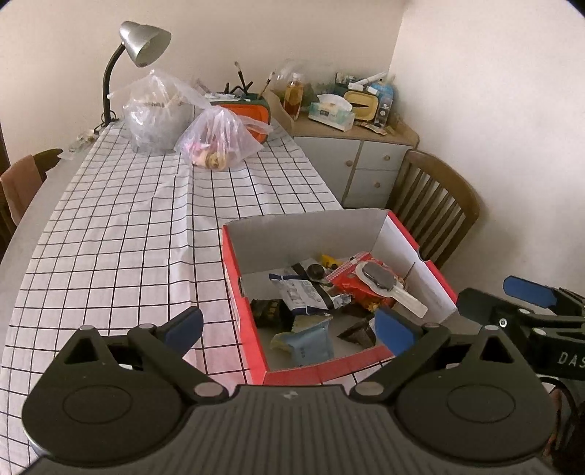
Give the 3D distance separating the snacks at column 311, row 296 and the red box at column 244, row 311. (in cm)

9.8 centimetres.

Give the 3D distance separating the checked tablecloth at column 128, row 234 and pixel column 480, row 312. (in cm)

52.8 centimetres.

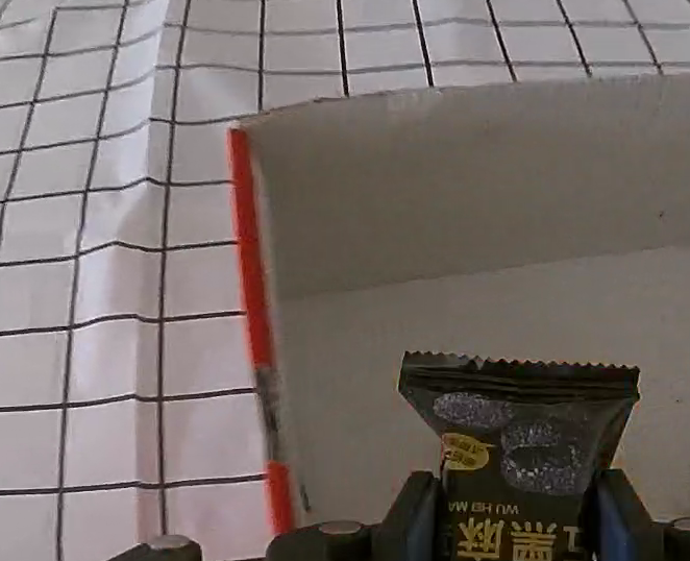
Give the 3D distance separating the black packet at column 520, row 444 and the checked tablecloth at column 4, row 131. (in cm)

37.5 centimetres.

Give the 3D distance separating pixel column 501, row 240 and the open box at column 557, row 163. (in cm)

4.8 centimetres.

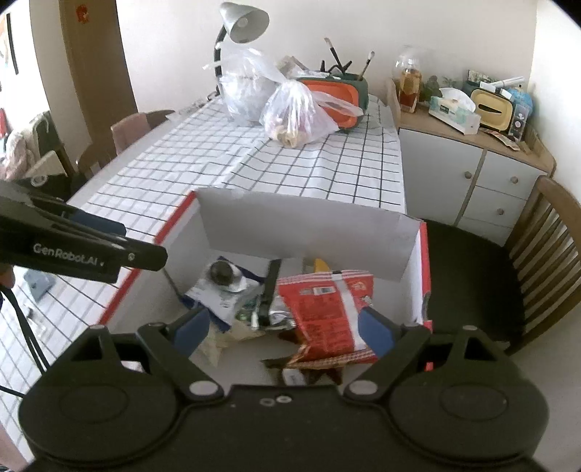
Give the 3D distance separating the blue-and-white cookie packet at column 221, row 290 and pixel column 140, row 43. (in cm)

134.9 centimetres.

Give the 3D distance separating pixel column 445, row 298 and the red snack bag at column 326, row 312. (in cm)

58.9 centimetres.

